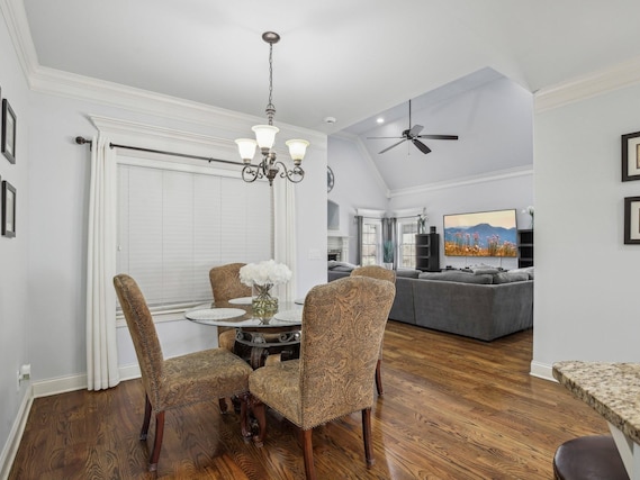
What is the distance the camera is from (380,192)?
1004 centimetres

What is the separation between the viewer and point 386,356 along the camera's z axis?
3.81 m

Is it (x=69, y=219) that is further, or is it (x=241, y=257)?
(x=241, y=257)

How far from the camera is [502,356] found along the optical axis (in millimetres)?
3761

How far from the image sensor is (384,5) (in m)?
2.18

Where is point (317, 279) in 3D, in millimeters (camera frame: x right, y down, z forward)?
(-23, 484, 4530)

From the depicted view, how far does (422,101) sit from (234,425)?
631cm

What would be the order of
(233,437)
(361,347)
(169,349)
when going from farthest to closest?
(169,349) → (233,437) → (361,347)

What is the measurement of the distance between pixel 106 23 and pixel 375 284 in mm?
2358

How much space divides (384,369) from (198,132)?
294cm

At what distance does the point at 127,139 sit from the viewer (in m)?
3.29

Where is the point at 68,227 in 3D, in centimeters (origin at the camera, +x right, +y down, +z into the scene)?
(-206, -10, 307)

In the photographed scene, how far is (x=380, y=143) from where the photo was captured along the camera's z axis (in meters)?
8.85

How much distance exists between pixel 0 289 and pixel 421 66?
122 inches

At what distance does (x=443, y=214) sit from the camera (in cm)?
897

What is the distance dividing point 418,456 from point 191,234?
2.73m

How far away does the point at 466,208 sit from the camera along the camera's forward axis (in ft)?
28.0

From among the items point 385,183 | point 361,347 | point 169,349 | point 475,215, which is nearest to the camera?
point 361,347

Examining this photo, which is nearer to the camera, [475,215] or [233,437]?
[233,437]

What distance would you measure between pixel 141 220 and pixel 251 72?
5.39 ft

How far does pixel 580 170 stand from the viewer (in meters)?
2.95

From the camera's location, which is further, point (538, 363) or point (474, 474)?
point (538, 363)

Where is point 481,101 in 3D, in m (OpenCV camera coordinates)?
(2.93, -2.49, 6.56)
